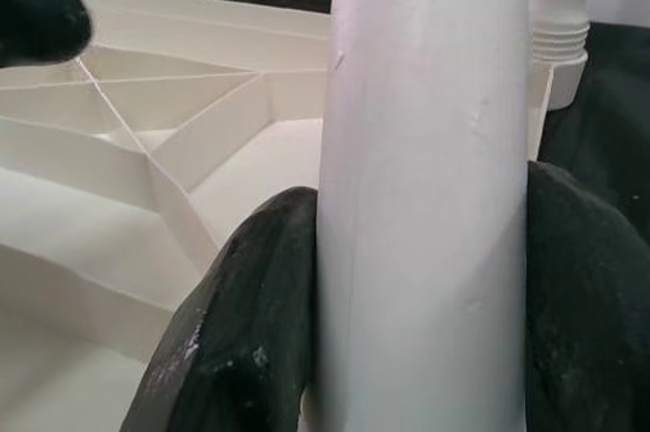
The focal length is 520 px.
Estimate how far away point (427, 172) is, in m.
0.073
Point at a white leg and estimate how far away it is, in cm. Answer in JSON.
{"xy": [421, 225], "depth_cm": 7.2}
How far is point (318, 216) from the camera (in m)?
0.082
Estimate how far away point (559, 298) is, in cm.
6.7
